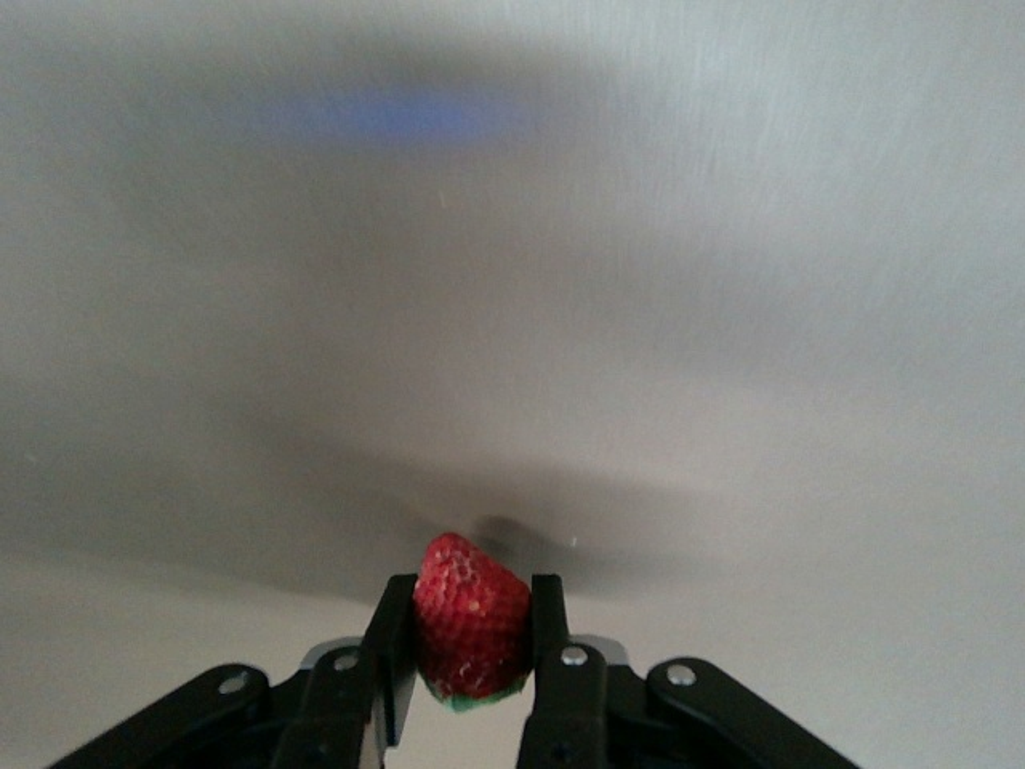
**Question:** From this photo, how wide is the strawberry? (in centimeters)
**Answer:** 2.6 cm

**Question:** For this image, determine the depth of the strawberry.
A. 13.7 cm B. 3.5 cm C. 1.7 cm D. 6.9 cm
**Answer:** A

